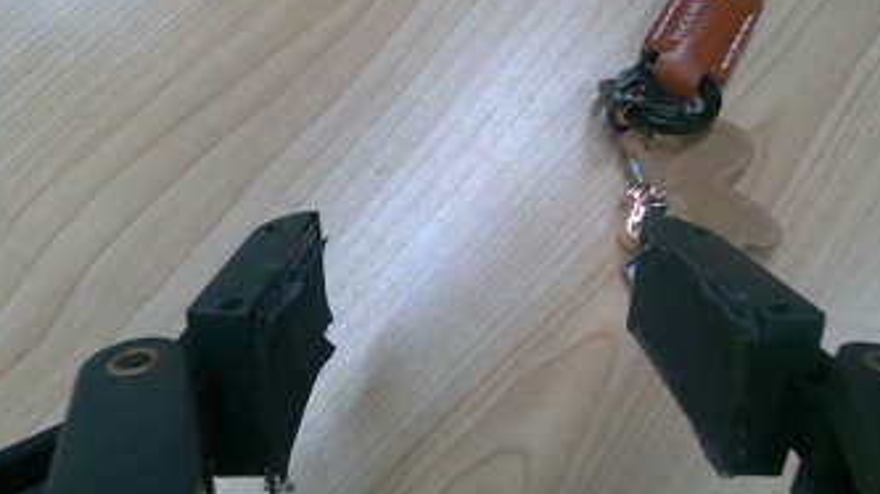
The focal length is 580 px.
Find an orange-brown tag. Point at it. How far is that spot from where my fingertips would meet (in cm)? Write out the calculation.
Where the fingertips would meet: pixel (469, 239), depth ≈ 10.8 cm
Orange-brown tag: pixel (701, 27), depth ≈ 16.2 cm
Forward = object depth - fingertip depth = 16.2 - 10.8 = 5.4 cm
Right of the fingertips ≈ 6.8 cm
Down from the fingertips ≈ -6.3 cm
Distance = √(forward² + right² + down²) = √(5.4² + 6.8² + (-6.3)²) = 10.7 cm
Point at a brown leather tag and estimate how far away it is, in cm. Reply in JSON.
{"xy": [693, 165], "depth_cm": 16.2}
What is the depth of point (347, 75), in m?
0.17
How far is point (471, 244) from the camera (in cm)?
15.9
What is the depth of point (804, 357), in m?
0.07
